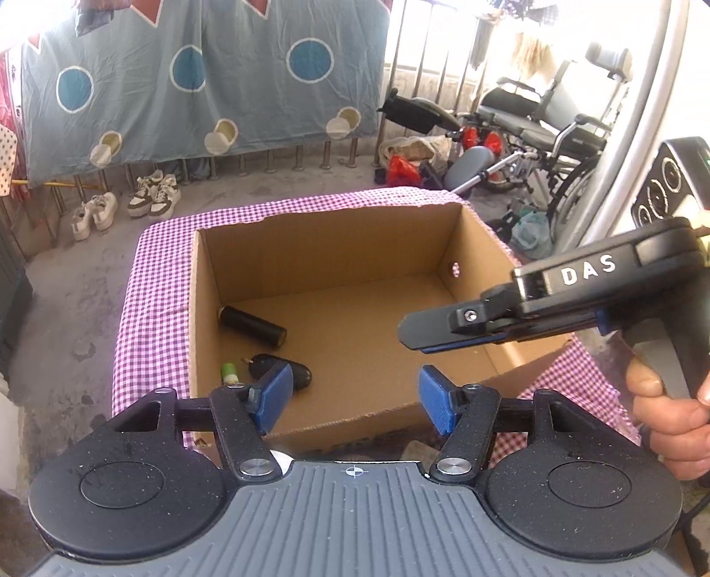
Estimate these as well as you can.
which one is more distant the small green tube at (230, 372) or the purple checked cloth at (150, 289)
The purple checked cloth.
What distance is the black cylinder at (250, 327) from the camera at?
Approximately 32.1cm.
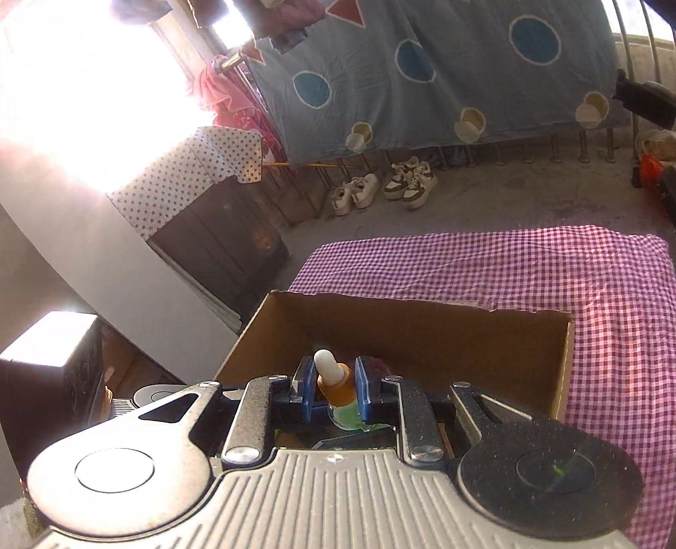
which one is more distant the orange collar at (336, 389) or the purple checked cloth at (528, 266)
The purple checked cloth.
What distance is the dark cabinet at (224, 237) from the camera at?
Approximately 117.6cm.
